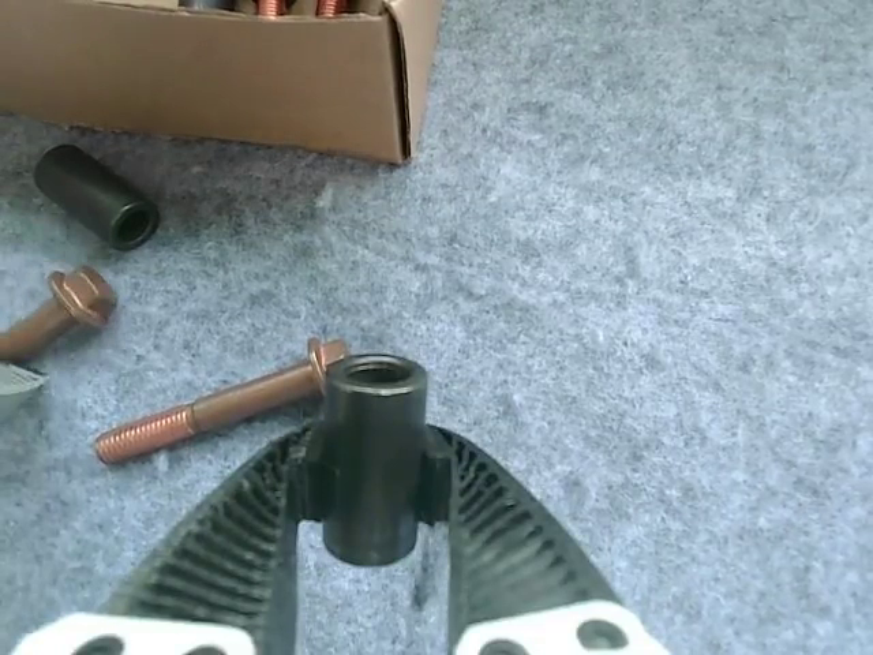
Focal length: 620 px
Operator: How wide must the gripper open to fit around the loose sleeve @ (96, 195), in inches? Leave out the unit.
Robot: 0.7
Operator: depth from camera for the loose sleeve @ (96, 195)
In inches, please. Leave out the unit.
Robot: 7.2
